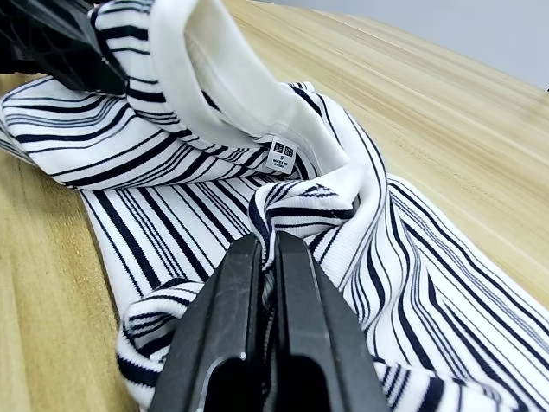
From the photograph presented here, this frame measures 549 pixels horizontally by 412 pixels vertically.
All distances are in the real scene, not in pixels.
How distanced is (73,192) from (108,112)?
42 mm

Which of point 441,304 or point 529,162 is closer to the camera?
point 441,304

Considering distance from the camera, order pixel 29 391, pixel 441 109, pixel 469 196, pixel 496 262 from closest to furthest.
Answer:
pixel 29 391 < pixel 496 262 < pixel 469 196 < pixel 441 109

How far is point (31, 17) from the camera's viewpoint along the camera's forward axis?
0.363 ft

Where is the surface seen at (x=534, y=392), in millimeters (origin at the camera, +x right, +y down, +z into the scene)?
(98, 70, 92)

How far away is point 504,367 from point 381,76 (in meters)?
0.389

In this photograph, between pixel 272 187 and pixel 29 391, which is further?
pixel 272 187

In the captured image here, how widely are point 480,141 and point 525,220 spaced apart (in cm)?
13.0

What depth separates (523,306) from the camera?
12.3 centimetres

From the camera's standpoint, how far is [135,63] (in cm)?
11.2

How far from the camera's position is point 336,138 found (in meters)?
0.132

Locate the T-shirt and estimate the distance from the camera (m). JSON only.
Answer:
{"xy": [296, 202], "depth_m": 0.103}

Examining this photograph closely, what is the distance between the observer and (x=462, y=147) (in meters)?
0.259

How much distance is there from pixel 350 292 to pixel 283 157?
7.6 cm

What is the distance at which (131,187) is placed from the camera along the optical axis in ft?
0.450

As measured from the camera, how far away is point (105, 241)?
0.112m

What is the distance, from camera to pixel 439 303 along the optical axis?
111mm

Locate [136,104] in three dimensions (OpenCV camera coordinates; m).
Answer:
(-0.062, -0.046, 0.121)
